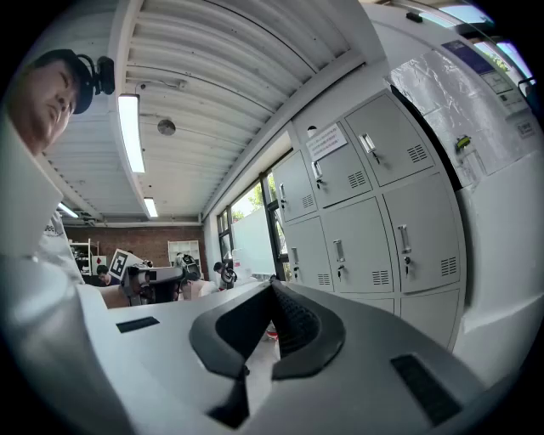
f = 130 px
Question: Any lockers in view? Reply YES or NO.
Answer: YES

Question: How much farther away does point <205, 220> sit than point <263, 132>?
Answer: It's 267 cm farther away.

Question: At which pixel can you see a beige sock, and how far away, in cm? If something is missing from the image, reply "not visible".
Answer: not visible

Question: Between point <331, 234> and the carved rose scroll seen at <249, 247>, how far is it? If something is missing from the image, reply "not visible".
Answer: not visible

